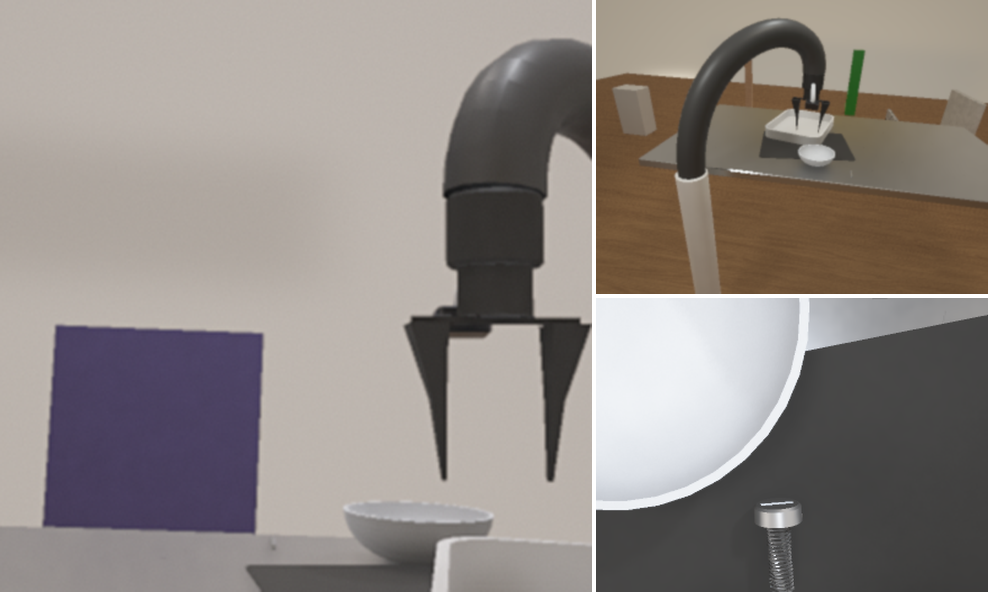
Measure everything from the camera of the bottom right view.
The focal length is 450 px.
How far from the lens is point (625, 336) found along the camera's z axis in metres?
0.166

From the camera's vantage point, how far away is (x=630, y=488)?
14.9cm

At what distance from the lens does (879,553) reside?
0.201m

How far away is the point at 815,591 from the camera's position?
19.8 cm

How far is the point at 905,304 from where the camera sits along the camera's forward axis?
0.190 meters

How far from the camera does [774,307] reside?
0.514 feet

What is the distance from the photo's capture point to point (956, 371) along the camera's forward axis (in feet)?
0.642

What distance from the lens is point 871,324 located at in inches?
7.41
